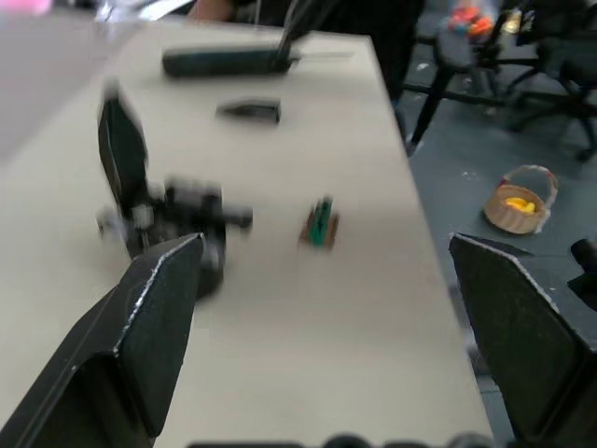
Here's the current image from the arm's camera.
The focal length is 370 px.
[request] how far apart the spot at column 125, row 147 and the spot at column 154, row 358
Give it in inches.
[reply] 5.8
[request] What is the distance between the camera and the spot at column 399, row 201, in inches?
[reply] 13.1
[request] camera to the spot at column 440, row 82 distance pls
Give it in inches.
[reply] 35.6
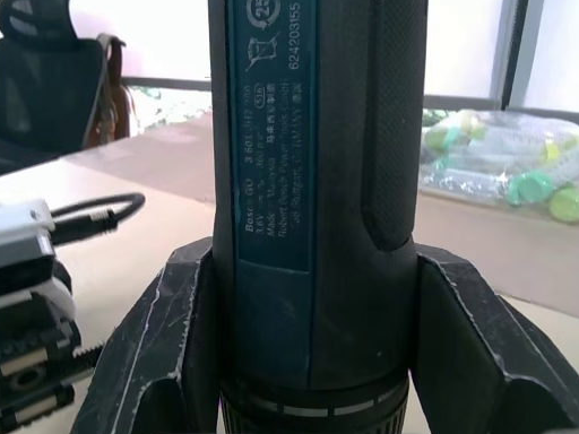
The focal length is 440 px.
[request] how far apart the spot at column 423, row 280 and the spot at column 543, row 341
Give it in inches.
[reply] 0.9
[request] What is the distance between the camera and the spot at column 444, row 136, in inches?
[reply] 21.8
[request] camera to the spot at column 416, row 123 distance pls
Give it in inches.
[reply] 2.7
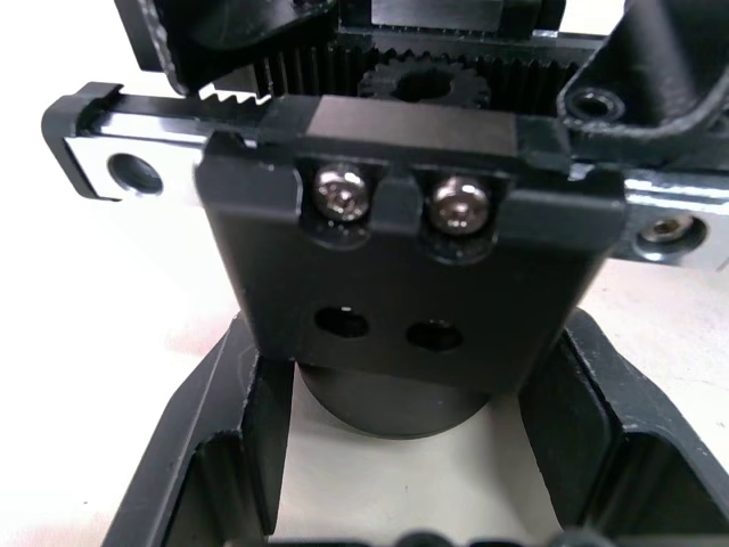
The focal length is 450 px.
[request] how far apart the spot at column 720, row 438 and the spot at column 643, row 398
Give it in inches.
[reply] 1.6
[request] What is the distance between the camera and the spot at column 539, row 441, in inches?
[reply] 2.9
[request] camera to the spot at column 31, row 276 distance pls
Give it in inches.
[reply] 4.5
